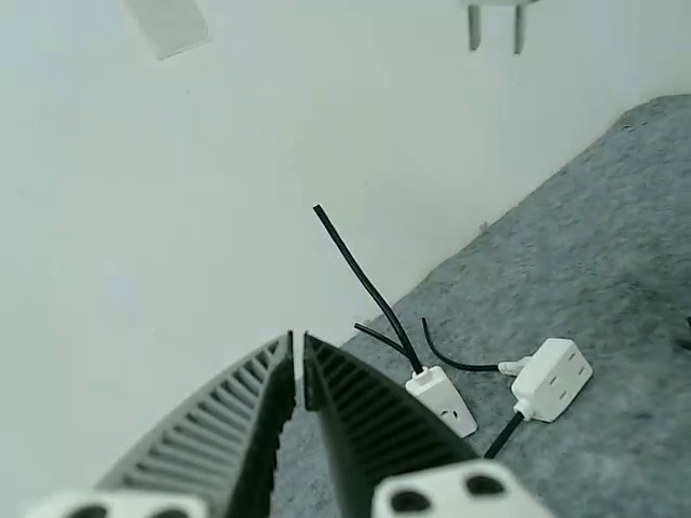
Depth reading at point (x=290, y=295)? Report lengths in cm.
50.9 centimetres

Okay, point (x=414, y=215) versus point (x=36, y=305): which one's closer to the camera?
Point (x=36, y=305)

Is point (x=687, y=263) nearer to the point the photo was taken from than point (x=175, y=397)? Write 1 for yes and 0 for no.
1

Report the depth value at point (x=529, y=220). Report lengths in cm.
55.5 centimetres

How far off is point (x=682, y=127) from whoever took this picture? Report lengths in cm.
55.1 centimetres

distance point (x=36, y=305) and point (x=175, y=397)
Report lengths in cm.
14.7 centimetres

